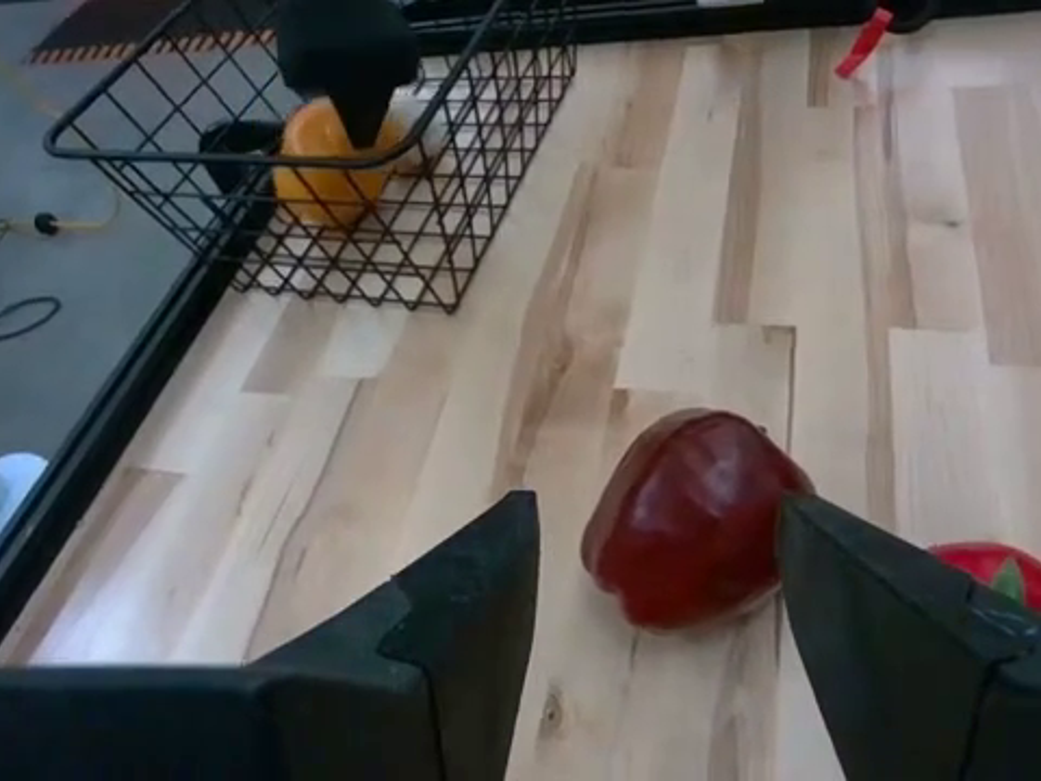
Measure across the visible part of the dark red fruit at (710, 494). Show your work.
True size ≈ 8.2 cm
Edge pixels: (644, 628), (748, 421)
Size in pixels = √((748 − 644)² + (628 − 421)²) = 232 px
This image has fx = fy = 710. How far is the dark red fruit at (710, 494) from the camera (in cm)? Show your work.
Depth = focal length × true size / size in pixels = 710 × 8.2 / 232 = 25.1 cm
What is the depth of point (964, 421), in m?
0.308
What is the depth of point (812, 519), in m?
0.093
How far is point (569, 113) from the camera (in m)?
0.496
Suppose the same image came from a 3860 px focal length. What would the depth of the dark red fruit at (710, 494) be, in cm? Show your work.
Depth = focal length × true size / size in pixels = 3860 × 8.2 / 232 = 136.4 cm
